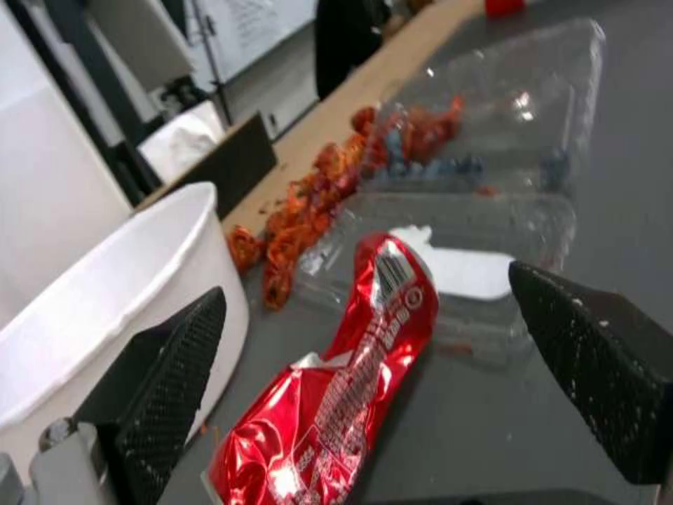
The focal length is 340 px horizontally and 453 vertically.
**Depth reading at the can near [336, 378], in inches? A rough figure will do.**
6

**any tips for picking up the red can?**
grip it around the middle, watch for sharp edges

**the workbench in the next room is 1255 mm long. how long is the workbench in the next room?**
1255 mm long

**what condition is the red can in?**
crushed

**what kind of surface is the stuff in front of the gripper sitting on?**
it's all on a flat dark grey tabletop.

